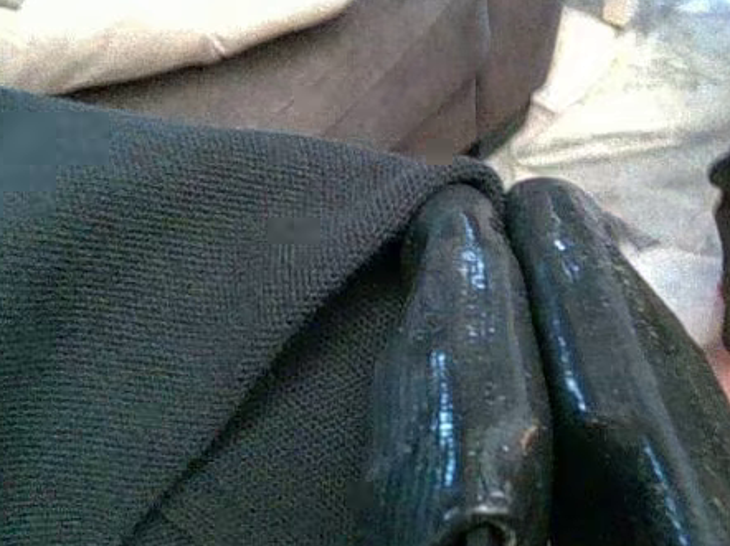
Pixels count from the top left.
* **the surface at (550, 48) range from camera:** 0.878 m
* **the surface at (111, 540) range from camera:** 0.098 m
* **the surface at (625, 106) range from camera:** 1.087 m
